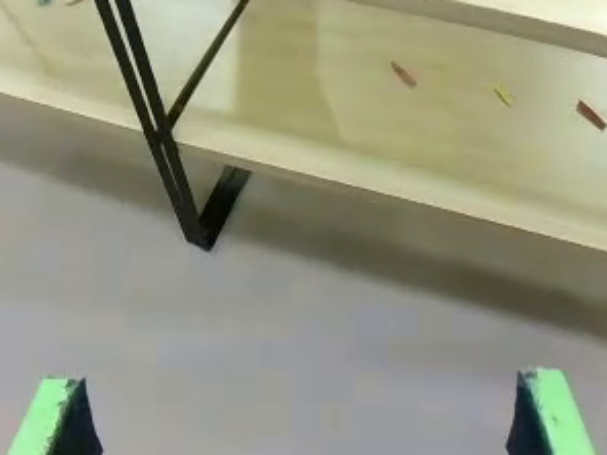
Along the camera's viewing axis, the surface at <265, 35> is 0.59 meters out.
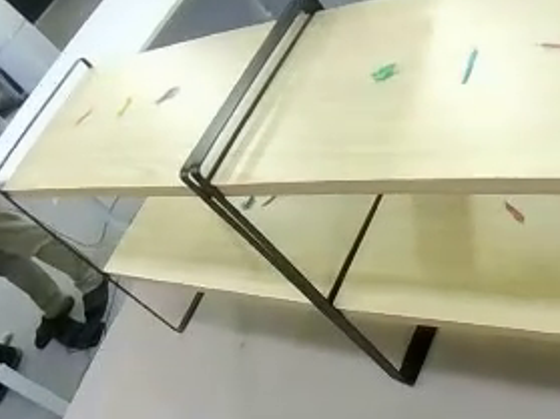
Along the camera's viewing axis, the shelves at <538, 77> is 0.41 meters out.
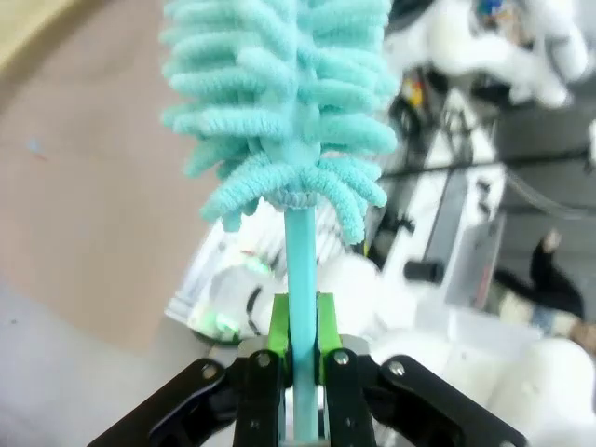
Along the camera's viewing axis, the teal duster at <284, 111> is 0.09 meters out.
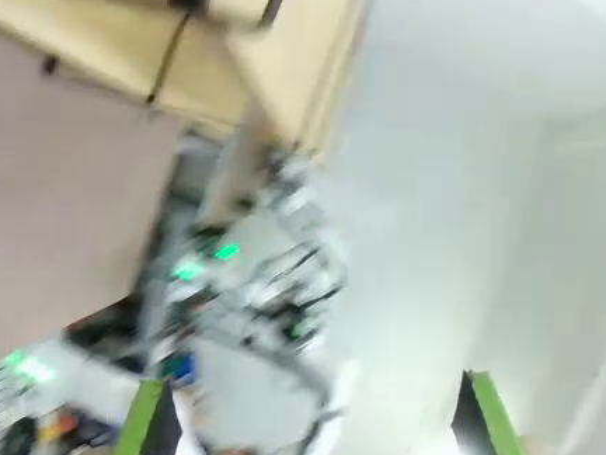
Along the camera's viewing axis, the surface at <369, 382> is 3.70 meters out.
